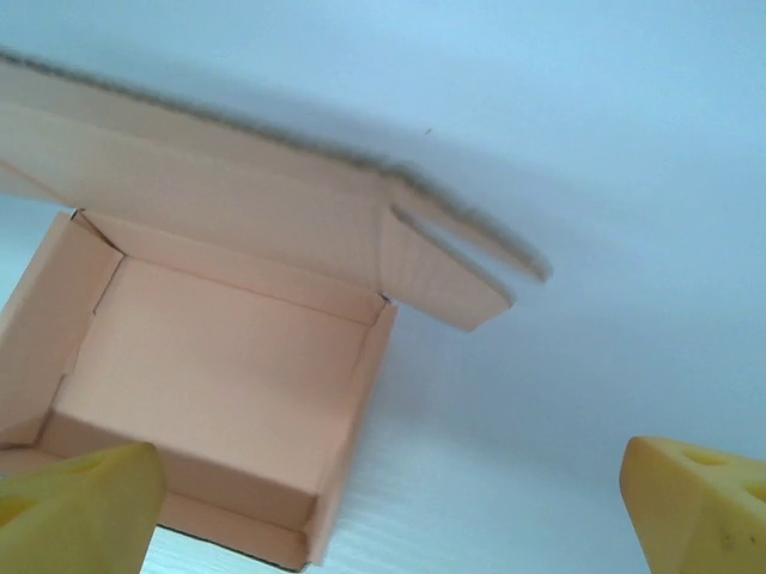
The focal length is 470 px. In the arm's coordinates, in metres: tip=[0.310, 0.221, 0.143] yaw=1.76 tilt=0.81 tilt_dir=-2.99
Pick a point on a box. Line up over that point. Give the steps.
Box: pixel (204, 316)
Spot straight below the gripper: (378, 461)
Error right in the image ≈ -0.086 m
Error up in the image ≈ 0.067 m
Image right, in the arm's axes = (cos(yaw), sin(yaw)) = (cos(1.76), sin(1.76)) = (-0.188, 0.982)
Image up, in the arm's axes = (-sin(yaw), cos(yaw)) = (-0.982, -0.188)
Move = error right × image right + error up × image up = -0.086 × (-0.188, 0.982) + 0.067 × (-0.982, -0.188) = (-0.050, -0.097) m
New position = tip + move = (0.310, 0.221) + (-0.050, -0.097) = (0.260, 0.124) m
Distance to move = √((-0.050)² + (-0.097)²) = 0.109 m
Lined up already (within 0.02 m)? 0.109 ≥ 0.02, so no
